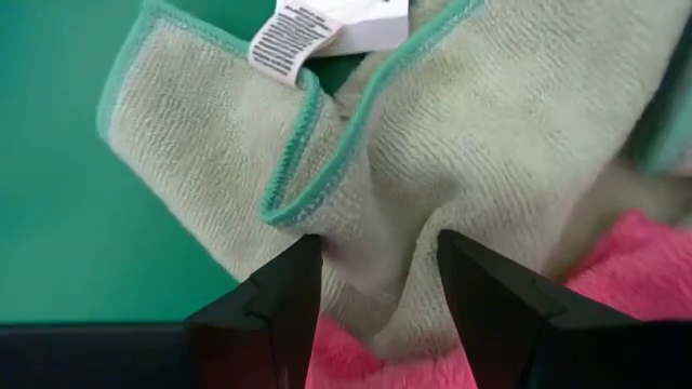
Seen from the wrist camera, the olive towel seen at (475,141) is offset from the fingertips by 0.028 meters right.
